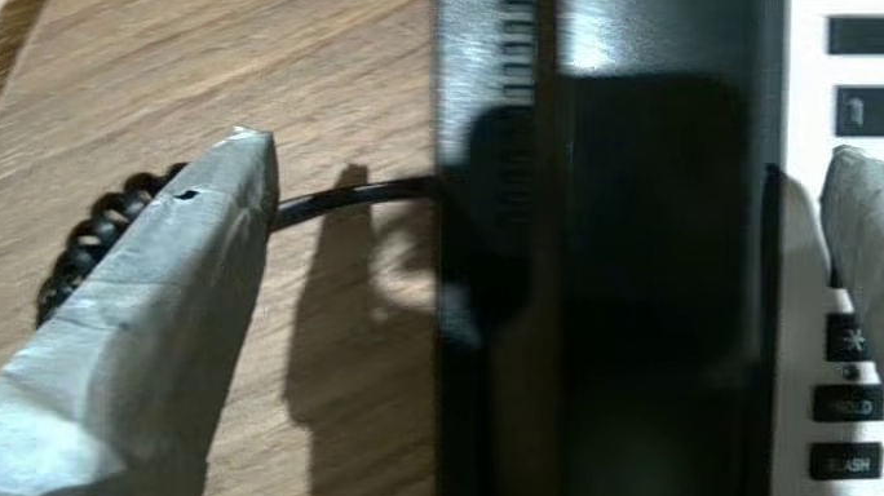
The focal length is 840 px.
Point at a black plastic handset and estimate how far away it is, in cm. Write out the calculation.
Location: (628, 353)
Endpoints: (536, 154), (768, 164)
Apparent span = √((768 − 536)² + (164 − 154)²) = 232 px
Real span ≈ 3.6 cm
Distance = focal length × real span / apparent span = 840 × 3.6 / 232 = 13.0 cm
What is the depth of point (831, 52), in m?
0.153
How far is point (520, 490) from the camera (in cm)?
14.3
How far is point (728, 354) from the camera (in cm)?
12.9
